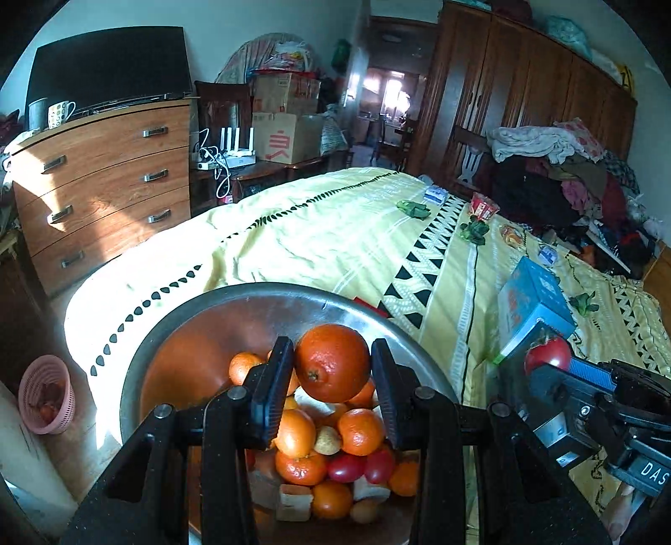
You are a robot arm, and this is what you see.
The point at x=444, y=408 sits 66 millimeters from the camera.
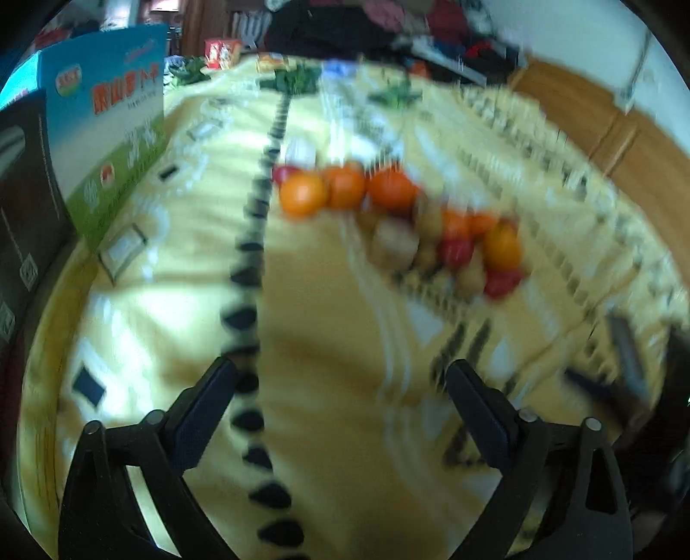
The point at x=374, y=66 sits 941 millimeters from the camera.
